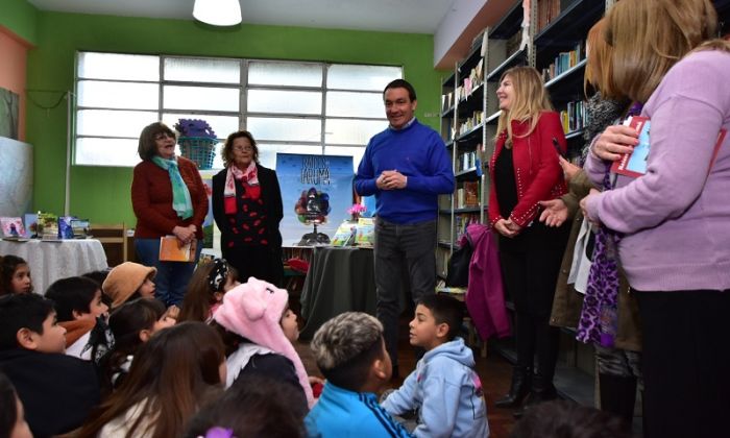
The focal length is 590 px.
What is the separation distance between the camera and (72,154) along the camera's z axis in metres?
6.74

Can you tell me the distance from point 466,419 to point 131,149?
6117 mm

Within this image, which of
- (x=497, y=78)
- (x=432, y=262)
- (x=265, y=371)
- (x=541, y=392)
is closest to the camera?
(x=265, y=371)

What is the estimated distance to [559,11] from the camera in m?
3.45

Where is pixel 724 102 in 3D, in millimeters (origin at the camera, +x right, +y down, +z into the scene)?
(614, -199, 1004)

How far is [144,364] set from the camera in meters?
1.29

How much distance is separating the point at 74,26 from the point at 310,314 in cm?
478

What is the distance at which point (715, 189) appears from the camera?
1.03m

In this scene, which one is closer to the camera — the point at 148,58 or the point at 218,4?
the point at 218,4

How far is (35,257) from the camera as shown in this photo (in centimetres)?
374

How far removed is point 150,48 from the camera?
682 centimetres

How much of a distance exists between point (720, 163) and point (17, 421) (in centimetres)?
125

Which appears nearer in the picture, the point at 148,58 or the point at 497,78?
the point at 497,78

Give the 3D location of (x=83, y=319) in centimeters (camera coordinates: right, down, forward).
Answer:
(-108, 39, 226)

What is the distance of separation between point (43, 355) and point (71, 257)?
2463 millimetres

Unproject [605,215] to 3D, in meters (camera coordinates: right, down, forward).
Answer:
(0.46, -0.01, 1.12)

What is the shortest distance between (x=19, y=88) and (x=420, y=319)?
6.17 meters

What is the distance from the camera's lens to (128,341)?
1886 mm

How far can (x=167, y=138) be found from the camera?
334cm

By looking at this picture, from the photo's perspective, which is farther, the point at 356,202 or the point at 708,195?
the point at 356,202

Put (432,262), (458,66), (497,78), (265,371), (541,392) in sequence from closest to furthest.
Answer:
(265,371) → (541,392) → (432,262) → (497,78) → (458,66)

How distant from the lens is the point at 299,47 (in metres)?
7.05

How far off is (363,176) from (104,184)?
15.2 feet
